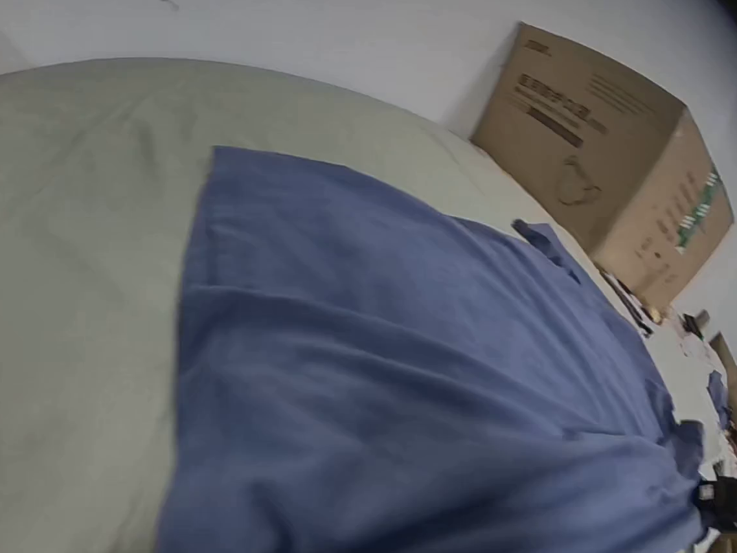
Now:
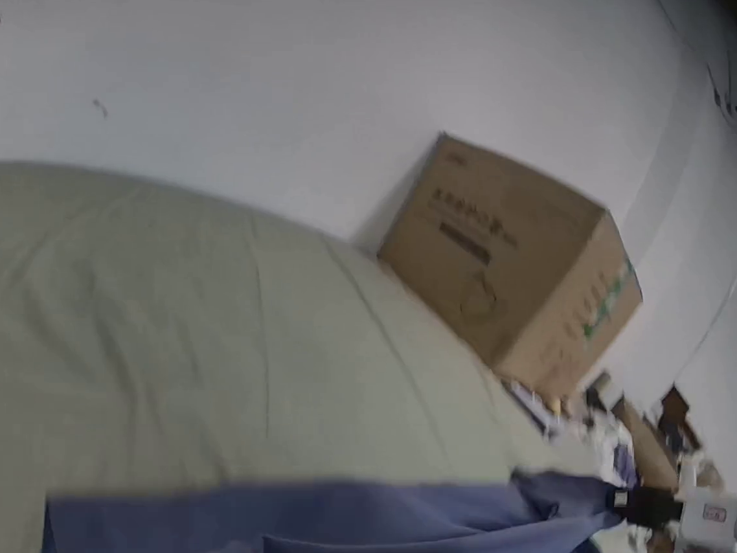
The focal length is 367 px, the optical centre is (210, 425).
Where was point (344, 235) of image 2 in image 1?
[434, 117]
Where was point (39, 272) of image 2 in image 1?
[145, 117]
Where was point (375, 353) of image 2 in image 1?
[472, 200]
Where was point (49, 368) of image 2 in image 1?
[170, 166]
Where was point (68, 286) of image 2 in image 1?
[175, 123]
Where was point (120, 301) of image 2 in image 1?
[226, 132]
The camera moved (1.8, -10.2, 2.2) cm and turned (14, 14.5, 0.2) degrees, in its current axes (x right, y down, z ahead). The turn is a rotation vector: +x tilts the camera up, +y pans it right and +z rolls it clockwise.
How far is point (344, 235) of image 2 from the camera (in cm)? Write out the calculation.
In image 1: (434, 117)
Lens distortion: too large to triangulate
Depth by eye ~ 102.3 cm
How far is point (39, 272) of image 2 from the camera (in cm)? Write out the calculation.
In image 1: (145, 117)
Lens distortion: too large to triangulate
Depth by eye ~ 33.4 cm
